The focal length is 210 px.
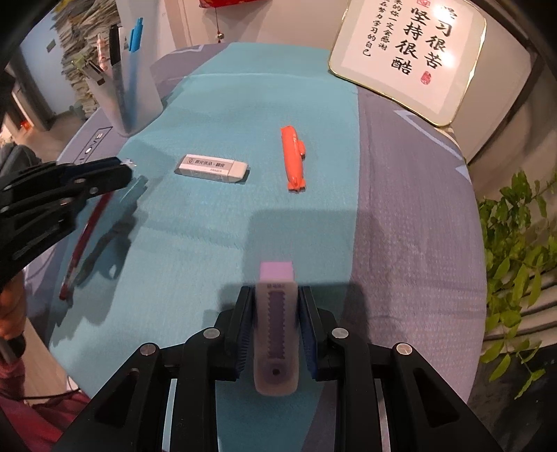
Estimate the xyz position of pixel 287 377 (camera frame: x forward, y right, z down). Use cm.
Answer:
(9.5, 0.6, 7.3)

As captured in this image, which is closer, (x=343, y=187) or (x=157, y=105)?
(x=343, y=187)

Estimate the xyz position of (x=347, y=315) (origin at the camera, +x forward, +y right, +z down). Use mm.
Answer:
(121, 43, 48)

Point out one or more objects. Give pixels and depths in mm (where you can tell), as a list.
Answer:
- eraser [212,168]: 153 mm
- framed calligraphy board [407,52]
- purple correction tape [276,330]: 101 mm
- plant [512,250]
- cup [127,90]: 144 mm

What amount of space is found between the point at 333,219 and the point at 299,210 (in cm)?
2.5

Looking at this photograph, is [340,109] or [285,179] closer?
[285,179]

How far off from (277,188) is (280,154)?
1.42 inches

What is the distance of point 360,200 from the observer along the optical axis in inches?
6.03

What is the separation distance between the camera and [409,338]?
112mm

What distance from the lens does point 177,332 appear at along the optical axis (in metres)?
0.115

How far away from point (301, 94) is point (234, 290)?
0.222m

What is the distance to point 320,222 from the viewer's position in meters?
0.146

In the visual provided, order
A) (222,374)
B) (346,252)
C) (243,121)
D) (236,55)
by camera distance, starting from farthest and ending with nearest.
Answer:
(236,55) → (243,121) → (346,252) → (222,374)

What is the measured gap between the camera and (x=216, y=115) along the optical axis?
0.194 metres

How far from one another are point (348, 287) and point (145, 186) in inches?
7.06

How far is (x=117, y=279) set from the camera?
12.6 cm

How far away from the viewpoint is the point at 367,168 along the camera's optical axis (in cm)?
16.6

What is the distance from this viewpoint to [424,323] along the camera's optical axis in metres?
0.116
